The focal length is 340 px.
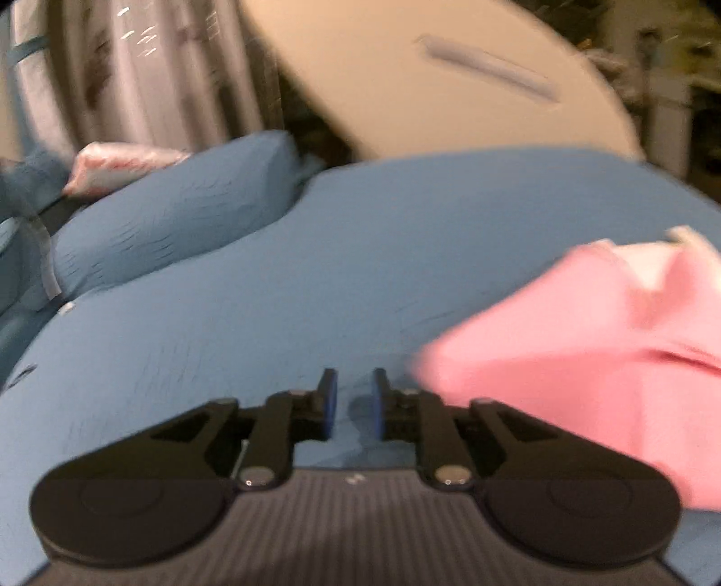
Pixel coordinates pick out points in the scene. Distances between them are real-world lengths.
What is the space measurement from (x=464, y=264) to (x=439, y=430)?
0.224m

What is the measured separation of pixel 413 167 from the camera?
0.553m

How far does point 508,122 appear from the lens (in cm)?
68.5

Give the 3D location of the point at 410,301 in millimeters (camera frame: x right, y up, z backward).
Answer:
(40, 0, -252)

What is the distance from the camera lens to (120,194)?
53.0 cm

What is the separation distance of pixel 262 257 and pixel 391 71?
601 mm

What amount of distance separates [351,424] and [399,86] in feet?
2.546

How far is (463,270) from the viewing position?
0.273m

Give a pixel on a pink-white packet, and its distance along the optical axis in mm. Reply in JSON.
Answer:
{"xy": [117, 166], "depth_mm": 619}

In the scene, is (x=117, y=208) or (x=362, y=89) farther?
(x=362, y=89)

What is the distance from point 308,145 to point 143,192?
4.178 ft

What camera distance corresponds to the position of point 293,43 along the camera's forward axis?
0.629 m

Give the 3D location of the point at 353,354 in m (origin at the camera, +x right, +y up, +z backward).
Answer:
(-0.003, -0.035, -0.219)

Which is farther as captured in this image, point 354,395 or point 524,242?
point 524,242

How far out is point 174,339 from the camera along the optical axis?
0.275m

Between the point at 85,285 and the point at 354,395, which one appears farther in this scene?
the point at 85,285

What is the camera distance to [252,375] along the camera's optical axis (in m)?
0.218

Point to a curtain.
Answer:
(134, 67)

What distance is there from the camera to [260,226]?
0.476 metres
